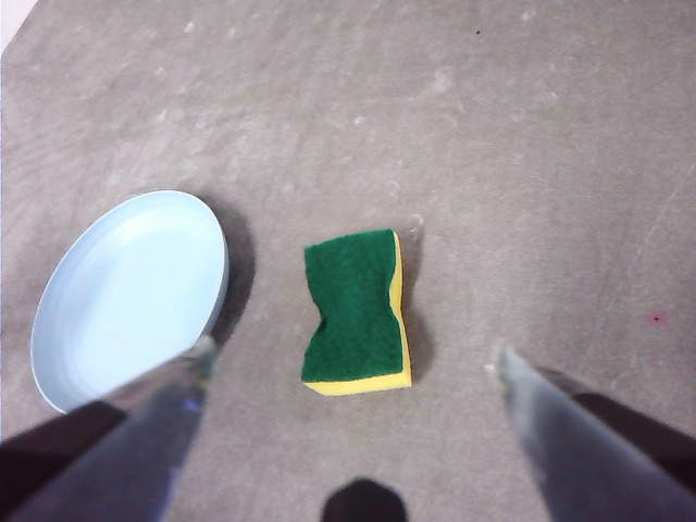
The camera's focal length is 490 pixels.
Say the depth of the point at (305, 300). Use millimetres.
Depth: 372 millimetres.
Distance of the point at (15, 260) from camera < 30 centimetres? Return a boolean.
False
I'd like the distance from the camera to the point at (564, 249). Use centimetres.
It's roughly 31 centimetres from the lens.
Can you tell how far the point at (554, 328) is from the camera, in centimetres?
Maybe 29 centimetres.
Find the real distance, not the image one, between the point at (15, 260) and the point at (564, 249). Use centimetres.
Around 56 centimetres.
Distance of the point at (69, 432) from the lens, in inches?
Approximately 3 inches.
